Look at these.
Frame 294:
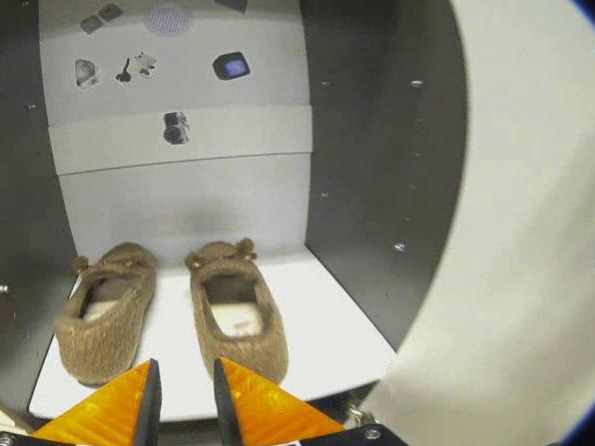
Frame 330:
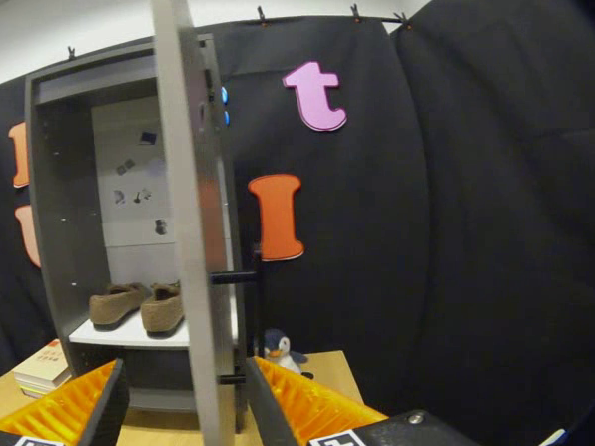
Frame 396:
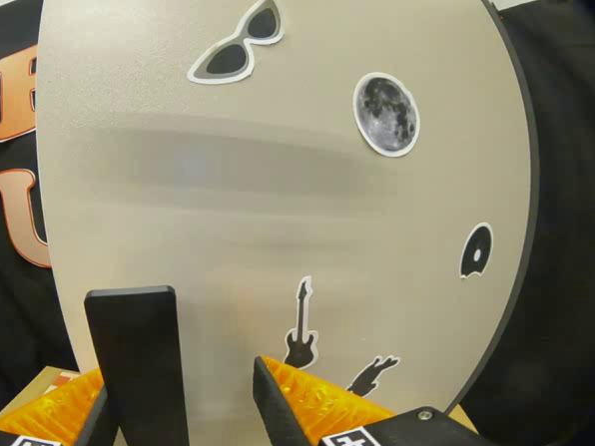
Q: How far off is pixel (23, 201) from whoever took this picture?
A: 58.9 centimetres
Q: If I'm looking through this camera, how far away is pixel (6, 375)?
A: 60.9 centimetres
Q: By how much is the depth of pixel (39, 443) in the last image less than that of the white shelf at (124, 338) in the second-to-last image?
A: 47.6 centimetres
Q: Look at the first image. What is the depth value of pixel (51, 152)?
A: 30.5 centimetres
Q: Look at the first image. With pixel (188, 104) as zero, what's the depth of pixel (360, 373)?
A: -8.7 centimetres
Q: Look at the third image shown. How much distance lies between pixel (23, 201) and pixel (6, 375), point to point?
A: 67.9 centimetres
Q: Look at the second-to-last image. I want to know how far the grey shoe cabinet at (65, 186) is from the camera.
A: 55.9 centimetres
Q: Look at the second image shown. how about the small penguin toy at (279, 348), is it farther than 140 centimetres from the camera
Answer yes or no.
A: No
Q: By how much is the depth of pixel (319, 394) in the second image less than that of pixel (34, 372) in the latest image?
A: 55.6 centimetres
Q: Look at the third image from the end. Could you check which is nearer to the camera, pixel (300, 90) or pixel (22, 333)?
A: Pixel (22, 333)
